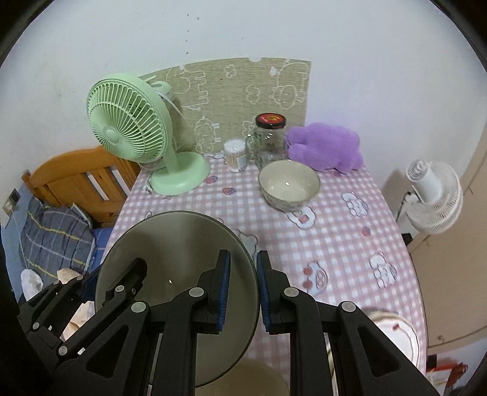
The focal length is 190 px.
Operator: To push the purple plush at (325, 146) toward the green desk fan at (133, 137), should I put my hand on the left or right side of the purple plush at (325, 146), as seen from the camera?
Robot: right
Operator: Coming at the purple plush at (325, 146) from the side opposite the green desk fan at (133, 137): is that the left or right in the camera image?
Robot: right
